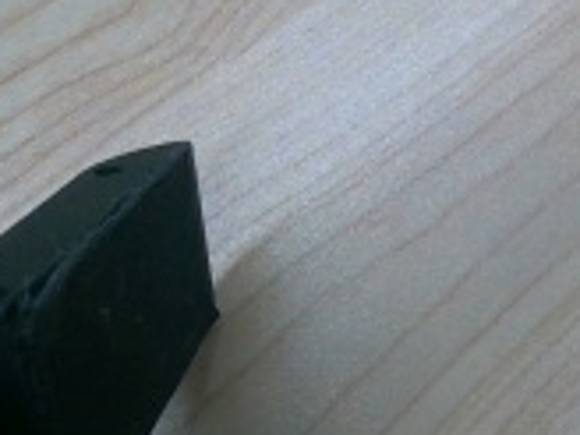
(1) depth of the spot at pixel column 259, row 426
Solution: The spot at pixel column 259, row 426 has a depth from the camera of 9.6 cm.
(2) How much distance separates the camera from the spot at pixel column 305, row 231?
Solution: From the look of it, the spot at pixel column 305, row 231 is 10.5 cm from the camera.
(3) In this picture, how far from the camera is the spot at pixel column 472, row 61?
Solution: Seen from the camera, the spot at pixel column 472, row 61 lies at a depth of 11.1 cm.
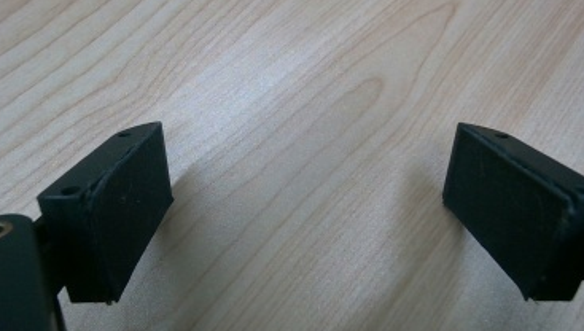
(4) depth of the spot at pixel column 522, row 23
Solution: The spot at pixel column 522, row 23 has a depth from the camera of 12.7 cm.
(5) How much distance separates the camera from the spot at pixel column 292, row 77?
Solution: From the look of it, the spot at pixel column 292, row 77 is 11.5 cm from the camera.
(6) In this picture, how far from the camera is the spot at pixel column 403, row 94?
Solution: Seen from the camera, the spot at pixel column 403, row 94 lies at a depth of 11.4 cm.
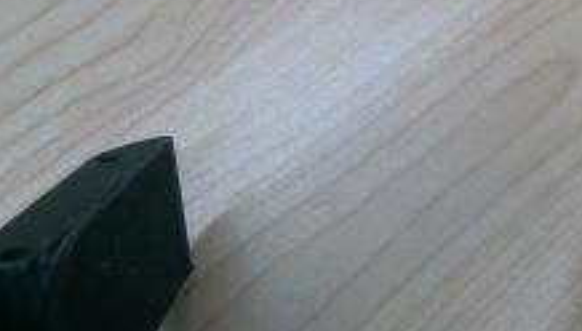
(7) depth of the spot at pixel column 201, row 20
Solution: The spot at pixel column 201, row 20 has a depth from the camera of 12.5 cm.
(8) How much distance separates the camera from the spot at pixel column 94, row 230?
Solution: From the look of it, the spot at pixel column 94, row 230 is 6.4 cm from the camera.
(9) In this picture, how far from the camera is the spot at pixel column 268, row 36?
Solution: Seen from the camera, the spot at pixel column 268, row 36 lies at a depth of 12.1 cm.
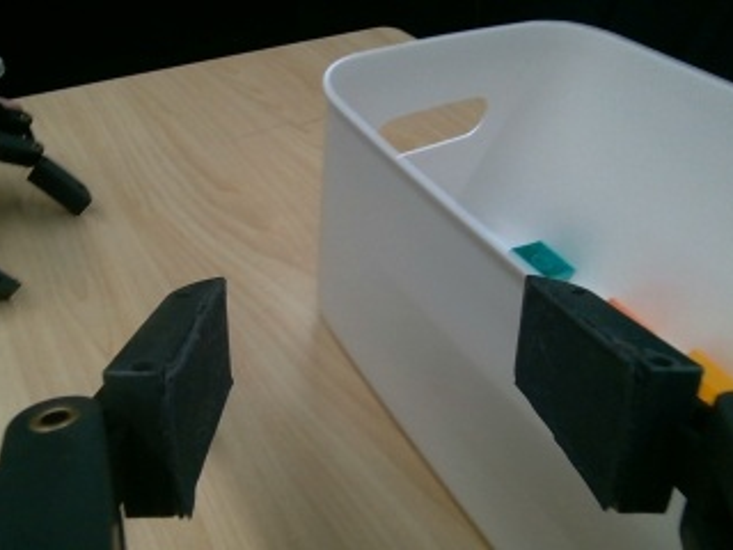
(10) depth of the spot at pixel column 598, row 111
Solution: The spot at pixel column 598, row 111 has a depth from the camera of 28.8 cm.
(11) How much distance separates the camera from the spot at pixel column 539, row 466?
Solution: From the look of it, the spot at pixel column 539, row 466 is 16.5 cm from the camera.
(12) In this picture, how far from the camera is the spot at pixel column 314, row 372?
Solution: Seen from the camera, the spot at pixel column 314, row 372 lies at a depth of 27.6 cm.
